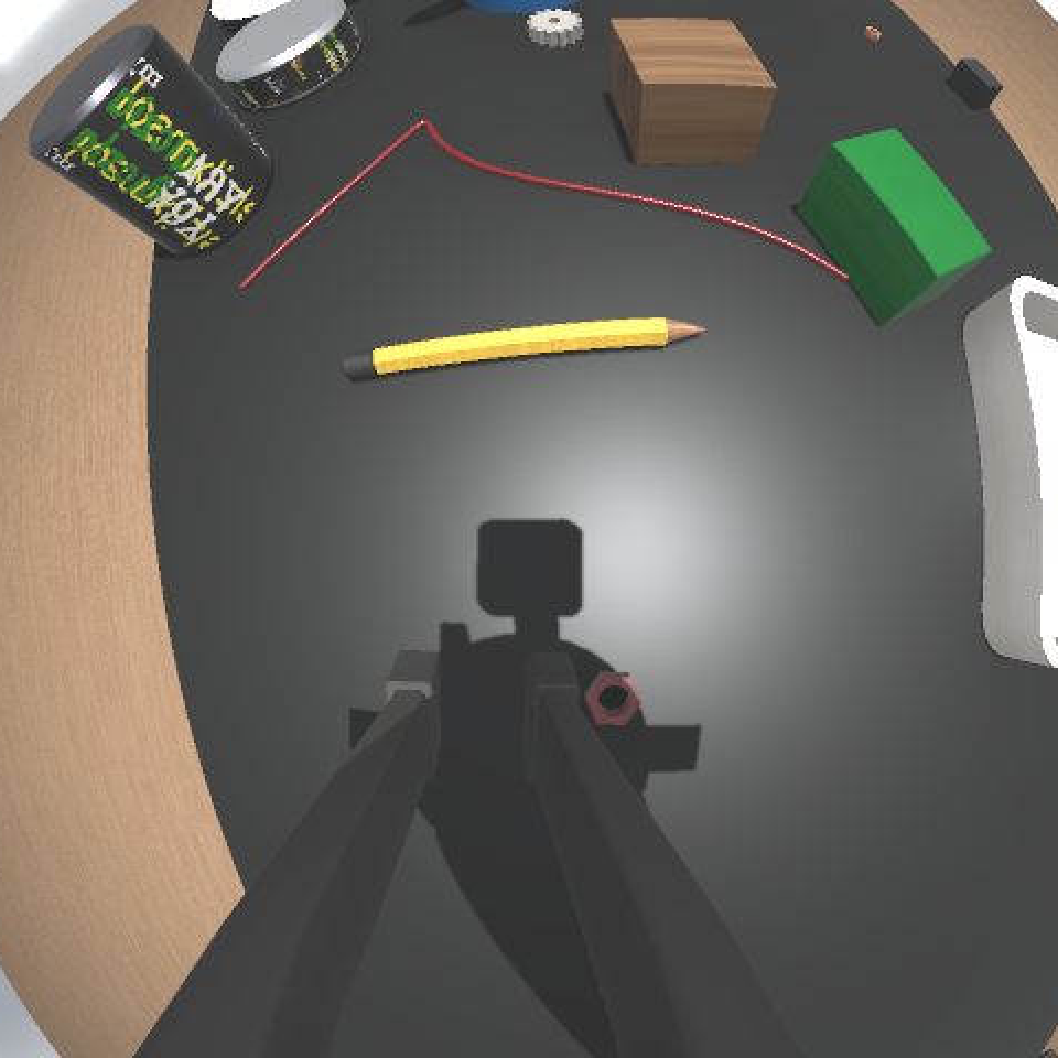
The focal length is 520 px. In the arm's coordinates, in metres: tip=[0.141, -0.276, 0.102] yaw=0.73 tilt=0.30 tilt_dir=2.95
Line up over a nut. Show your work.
Nut: pixel (618, 713)
Where the gripper would land: (514, 655)
Offset right in the image ≈ 0.036 m
Offset up in the image ≈ -0.017 m
Image right, in the arm's axes = (cos(yaw), sin(yaw)) = (cos(0.73), sin(0.73)) = (0.745, 0.667)
Image up, in the arm's axes = (-sin(yaw), cos(yaw)) = (-0.667, 0.745)
Move = offset right · image right + offset up · image up = 0.036 · (0.745, 0.667) + (-0.017) · (-0.667, 0.745) = (0.038, 0.011) m
New position = tip + move = (0.141, -0.276) + (0.038, 0.011) = (0.179, -0.265) m
Distance to move = √(0.038² + 0.011²) = 0.040 m
Lined up to begin with (within 0.02 m)? 0.040 ≥ 0.02, so no
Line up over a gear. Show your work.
Gear: pixel (554, 27)
Where the gripper would land: (514, 655)
Offset right in the image ≈ 0.025 m
Offset up in the image ≈ 0.298 m
Image right, in the arm's axes = (cos(yaw), sin(yaw)) = (cos(0.73), sin(0.73)) = (0.745, 0.667)
Image up, in the arm's axes = (-sin(yaw), cos(yaw)) = (-0.667, 0.745)
Move = offset right · image right + offset up · image up = 0.025 · (0.745, 0.667) + 0.298 · (-0.667, 0.745) = (-0.180, 0.239) m
New position = tip + move = (0.141, -0.276) + (-0.180, 0.239) = (-0.039, -0.037) m
Distance to move = √((-0.180)² + 0.239²) = 0.299 m
Lined up to begin with (within 0.02 m)? 0.299 ≥ 0.02, so no
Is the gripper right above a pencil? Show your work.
Pencil: pixel (514, 344)
Where the gripper would land: (514, 655)
Offset right in the image ≈ 0.001 m
Offset up in the image ≈ 0.106 m
Image right, in the arm's axes = (cos(yaw), sin(yaw)) = (cos(0.73), sin(0.73)) = (0.745, 0.667)
Image up, in the arm's axes = (-sin(yaw), cos(yaw)) = (-0.667, 0.745)
Move = offset right · image right + offset up · image up = 0.001 · (0.745, 0.667) + 0.106 · (-0.667, 0.745) = (-0.070, 0.080) m
New position = tip + move = (0.141, -0.276) + (-0.070, 0.080) = (0.071, -0.196) m
Distance to move = √((-0.070)² + 0.080²) = 0.106 m
Lined up (within 0.02 m)? 0.106 ≥ 0.02, so no
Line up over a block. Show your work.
Block: pixel (889, 223)
Where the gripper would land: (514, 655)
Offset right in the image ≈ 0.135 m
Offset up in the image ≈ 0.145 m
Image right, in the arm's axes = (cos(yaw), sin(yaw)) = (cos(0.73), sin(0.73)) = (0.745, 0.667)
Image up, in the arm's axes = (-sin(yaw), cos(yaw)) = (-0.667, 0.745)
Move = offset right · image right + offset up · image up = 0.135 · (0.745, 0.667) + 0.145 · (-0.667, 0.745) = (0.004, 0.198) m
New position = tip + move = (0.141, -0.276) + (0.004, 0.198) = (0.145, -0.078) m
Distance to move = √(0.004² + 0.198²) = 0.198 m
Lined up to begin with (within 0.02 m)? 0.198 ≥ 0.02, so no
